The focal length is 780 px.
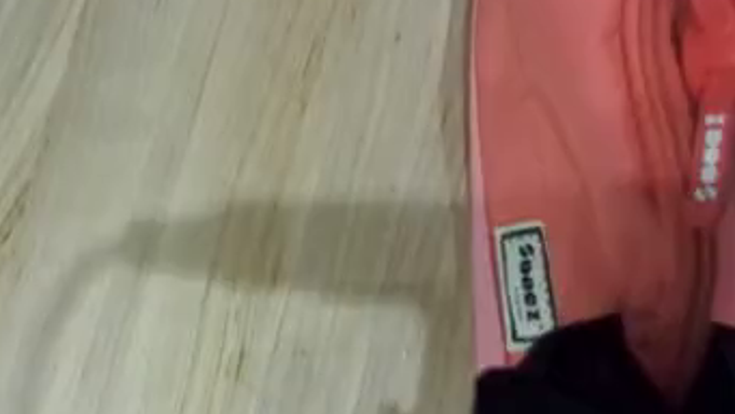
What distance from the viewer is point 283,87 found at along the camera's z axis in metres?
0.273

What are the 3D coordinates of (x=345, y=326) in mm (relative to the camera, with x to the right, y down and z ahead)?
(-7, 40, 261)

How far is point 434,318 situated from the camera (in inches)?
10.19

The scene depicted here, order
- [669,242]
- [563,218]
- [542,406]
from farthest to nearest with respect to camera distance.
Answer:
[563,218] > [669,242] > [542,406]

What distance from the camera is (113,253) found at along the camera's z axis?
10.60 inches

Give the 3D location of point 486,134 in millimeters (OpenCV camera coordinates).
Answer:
(36, -22, 236)

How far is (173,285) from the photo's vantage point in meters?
0.266

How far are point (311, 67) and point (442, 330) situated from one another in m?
0.099

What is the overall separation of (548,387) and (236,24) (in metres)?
0.176

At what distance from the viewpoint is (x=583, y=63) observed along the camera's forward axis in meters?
0.191

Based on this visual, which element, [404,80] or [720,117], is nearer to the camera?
[720,117]

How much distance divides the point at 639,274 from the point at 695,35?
0.065 metres

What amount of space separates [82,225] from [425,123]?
0.118 metres

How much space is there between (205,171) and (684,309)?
16.5 cm

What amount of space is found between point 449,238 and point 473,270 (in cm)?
1.7

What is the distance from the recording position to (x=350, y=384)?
0.846ft

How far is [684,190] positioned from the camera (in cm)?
18.9

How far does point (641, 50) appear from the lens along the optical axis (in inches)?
7.62

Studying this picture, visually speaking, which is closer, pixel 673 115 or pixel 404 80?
pixel 673 115

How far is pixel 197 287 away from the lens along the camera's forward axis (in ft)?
0.872

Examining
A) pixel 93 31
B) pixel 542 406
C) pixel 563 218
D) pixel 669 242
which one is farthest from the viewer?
pixel 93 31

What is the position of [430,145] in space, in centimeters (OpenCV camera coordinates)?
(2.2, -2.0, 26.7)
